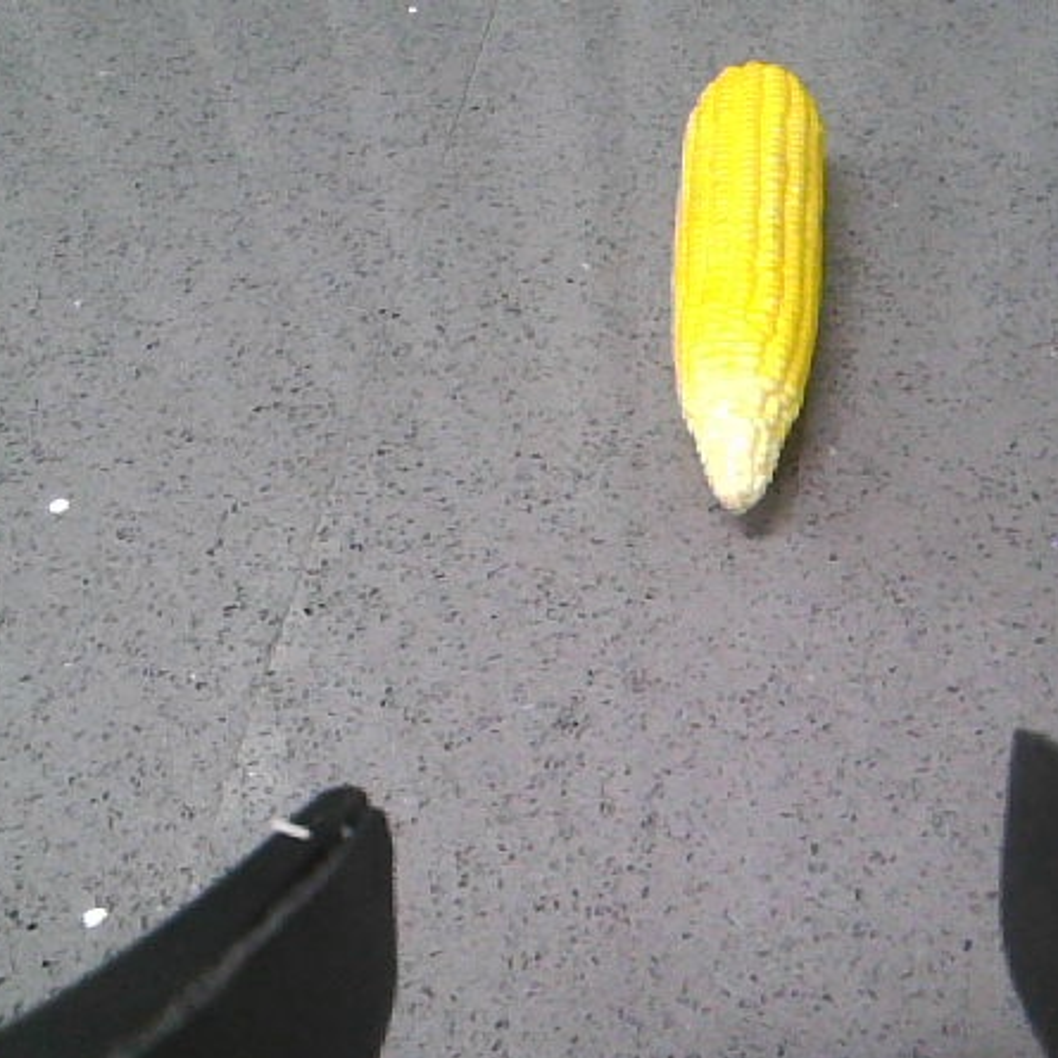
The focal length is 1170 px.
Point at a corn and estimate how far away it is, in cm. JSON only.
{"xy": [750, 191], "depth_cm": 37.3}
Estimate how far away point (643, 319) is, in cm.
40.3
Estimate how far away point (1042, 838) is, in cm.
10.6
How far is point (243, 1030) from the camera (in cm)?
8.2
